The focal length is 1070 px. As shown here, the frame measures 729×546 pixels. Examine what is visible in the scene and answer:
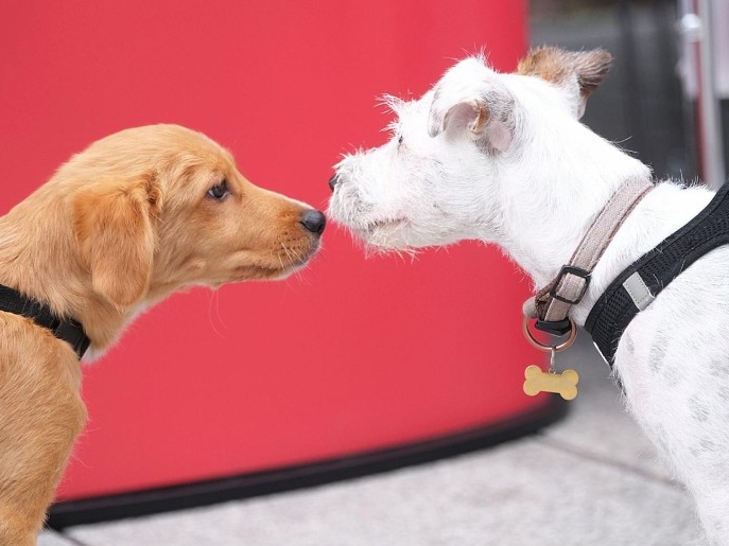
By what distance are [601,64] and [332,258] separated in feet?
5.62

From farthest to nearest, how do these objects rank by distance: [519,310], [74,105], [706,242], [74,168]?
[519,310] > [74,105] > [74,168] > [706,242]

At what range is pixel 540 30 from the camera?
960cm

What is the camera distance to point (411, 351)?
15.9 ft

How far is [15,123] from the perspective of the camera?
4173 mm

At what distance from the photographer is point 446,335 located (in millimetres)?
4916

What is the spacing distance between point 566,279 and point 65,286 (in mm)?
1408

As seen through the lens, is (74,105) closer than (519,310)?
Yes

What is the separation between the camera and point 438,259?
15.9ft

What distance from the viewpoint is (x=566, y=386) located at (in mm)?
3075

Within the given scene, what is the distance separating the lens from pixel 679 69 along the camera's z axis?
8.54 metres

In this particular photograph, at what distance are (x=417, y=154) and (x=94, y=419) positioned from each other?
204cm

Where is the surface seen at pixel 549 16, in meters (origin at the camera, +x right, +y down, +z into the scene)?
(1.72, -2.39, 9.95)

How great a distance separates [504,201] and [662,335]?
1.94 ft

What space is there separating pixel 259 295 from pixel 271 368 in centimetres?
33

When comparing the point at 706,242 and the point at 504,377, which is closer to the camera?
the point at 706,242

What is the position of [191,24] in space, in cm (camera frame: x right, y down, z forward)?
(-69, -99, 426)

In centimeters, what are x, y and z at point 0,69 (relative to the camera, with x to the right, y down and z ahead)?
(-142, -80, 415)

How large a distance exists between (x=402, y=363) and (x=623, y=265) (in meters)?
2.13

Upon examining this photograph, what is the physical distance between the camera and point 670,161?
8632mm

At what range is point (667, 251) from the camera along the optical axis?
2738 mm

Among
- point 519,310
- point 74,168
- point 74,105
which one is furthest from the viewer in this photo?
point 519,310

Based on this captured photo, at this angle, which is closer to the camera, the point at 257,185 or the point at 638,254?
the point at 638,254
